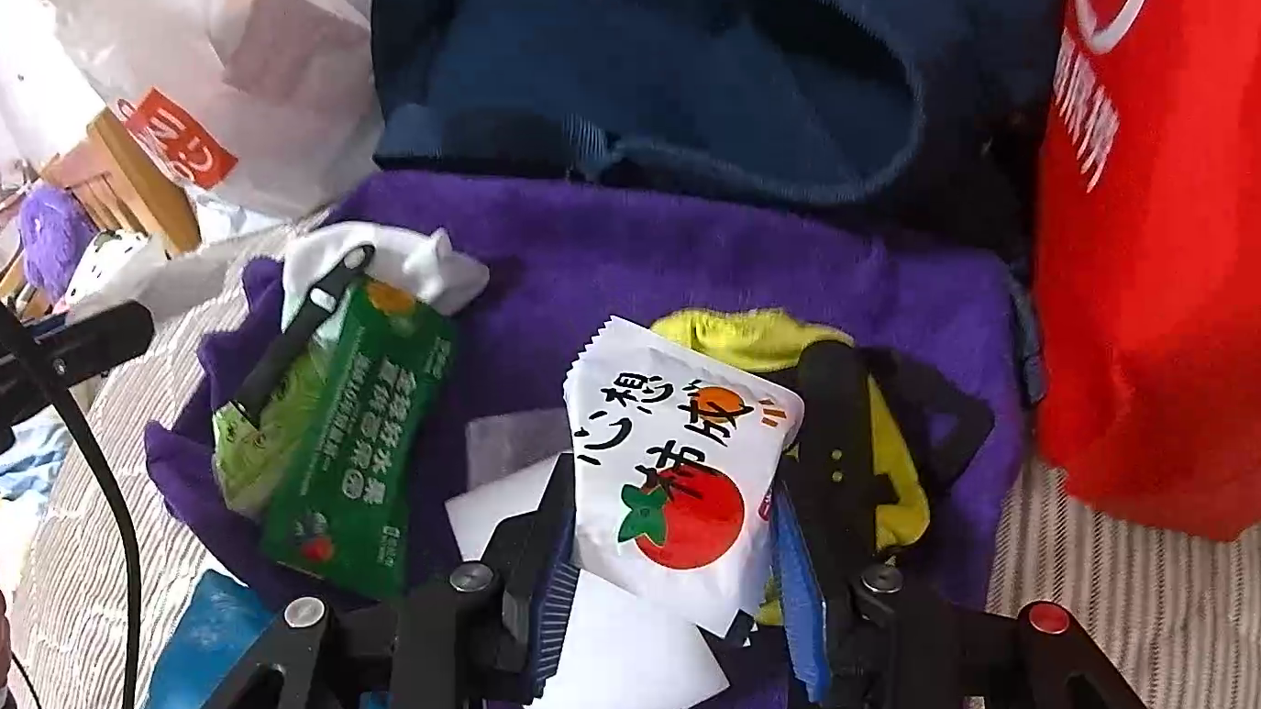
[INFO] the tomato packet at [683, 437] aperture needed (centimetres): 4.3
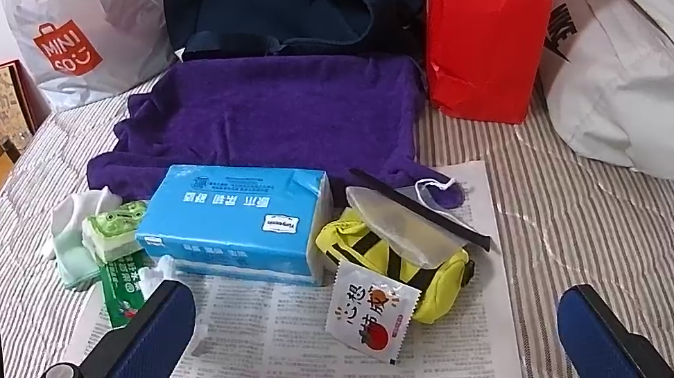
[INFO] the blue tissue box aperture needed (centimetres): 9.2
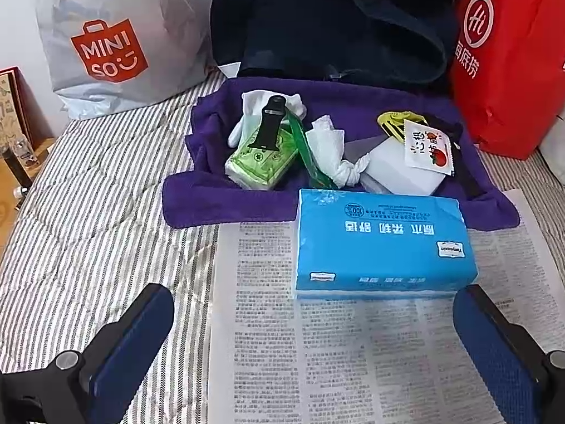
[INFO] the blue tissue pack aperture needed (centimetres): 9.2
